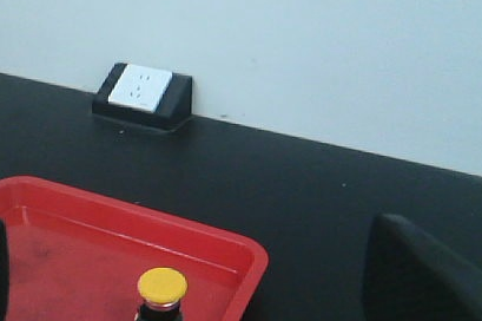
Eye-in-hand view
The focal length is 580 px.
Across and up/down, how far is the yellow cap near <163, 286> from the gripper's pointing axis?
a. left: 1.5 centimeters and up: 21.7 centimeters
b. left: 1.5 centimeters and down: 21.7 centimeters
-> b
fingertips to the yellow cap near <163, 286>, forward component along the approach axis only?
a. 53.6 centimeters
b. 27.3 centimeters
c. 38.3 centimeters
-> b
